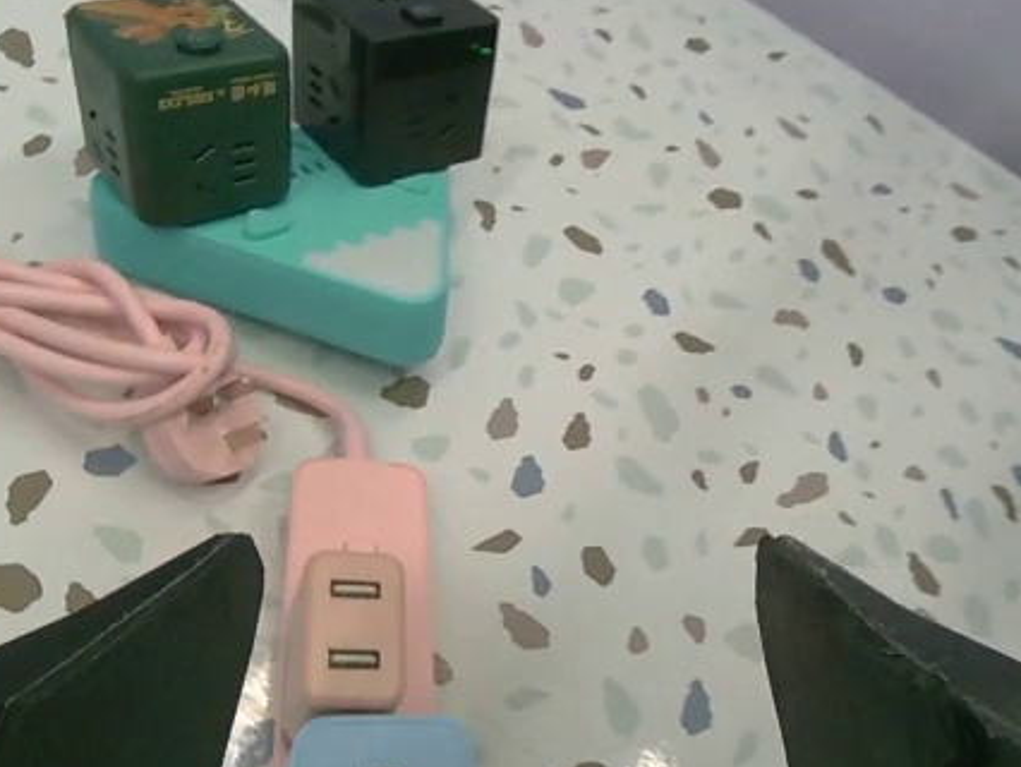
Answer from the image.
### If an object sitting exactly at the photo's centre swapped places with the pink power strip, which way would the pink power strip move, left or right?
Right.

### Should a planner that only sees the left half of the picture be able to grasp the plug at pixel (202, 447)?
Yes.

